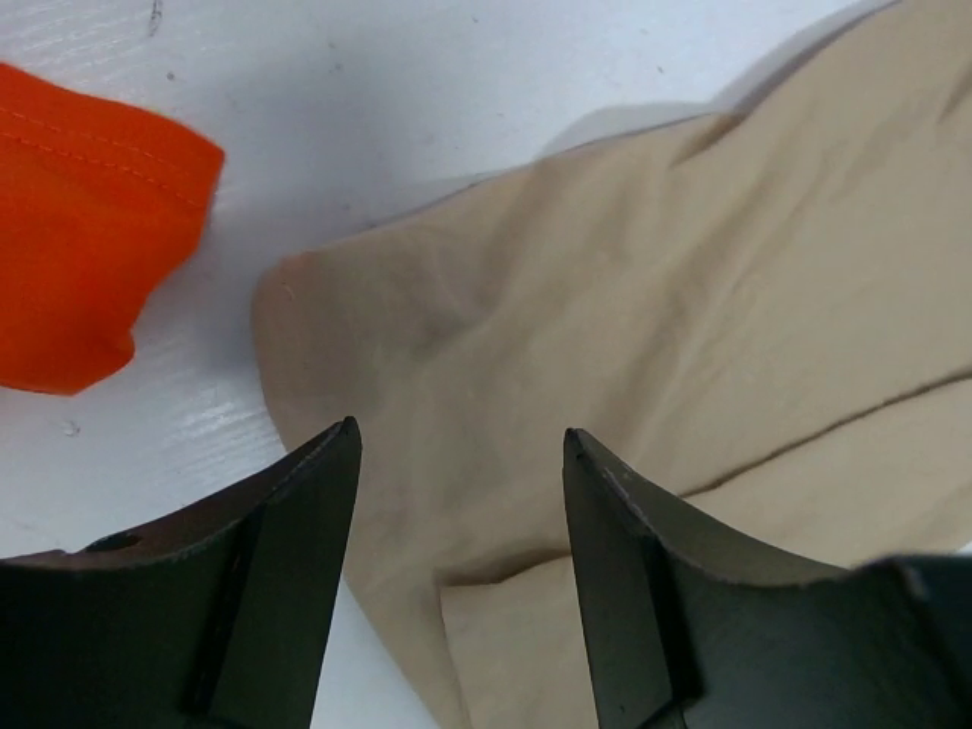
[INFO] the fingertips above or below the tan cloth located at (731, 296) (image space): below
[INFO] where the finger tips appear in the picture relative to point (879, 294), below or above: below
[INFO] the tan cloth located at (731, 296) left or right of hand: right
